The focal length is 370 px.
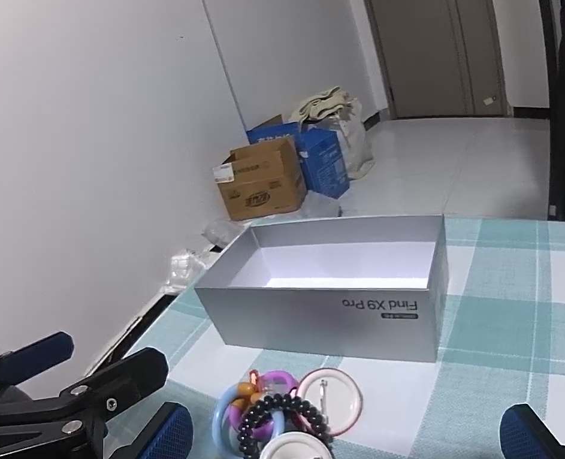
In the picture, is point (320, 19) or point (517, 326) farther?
point (320, 19)

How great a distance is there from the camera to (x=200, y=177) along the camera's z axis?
132.6 centimetres

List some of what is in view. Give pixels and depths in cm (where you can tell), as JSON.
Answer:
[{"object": "black bead bracelet", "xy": [279, 417]}, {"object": "open silver box", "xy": [327, 319], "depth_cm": 24.0}]

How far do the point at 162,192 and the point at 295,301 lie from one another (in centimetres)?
105.3

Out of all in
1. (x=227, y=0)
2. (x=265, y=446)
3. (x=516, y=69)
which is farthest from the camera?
(x=516, y=69)

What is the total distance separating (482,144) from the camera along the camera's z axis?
1722 millimetres

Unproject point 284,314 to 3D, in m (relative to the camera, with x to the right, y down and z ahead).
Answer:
(0.001, 0.060, 0.256)

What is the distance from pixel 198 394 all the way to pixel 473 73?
2.507m

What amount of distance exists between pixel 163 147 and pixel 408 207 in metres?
0.901

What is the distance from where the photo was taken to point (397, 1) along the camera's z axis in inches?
81.82

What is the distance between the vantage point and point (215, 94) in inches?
53.74

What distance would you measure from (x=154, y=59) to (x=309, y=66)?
0.984 m

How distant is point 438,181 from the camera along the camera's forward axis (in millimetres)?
1460

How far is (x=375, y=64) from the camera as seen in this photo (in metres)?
2.392

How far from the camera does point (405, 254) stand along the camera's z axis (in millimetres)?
299

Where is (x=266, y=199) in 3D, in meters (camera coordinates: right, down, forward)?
(-0.055, -0.103, 1.275)

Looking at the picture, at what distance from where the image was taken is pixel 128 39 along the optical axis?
102.9cm

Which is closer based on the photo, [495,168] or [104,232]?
[104,232]
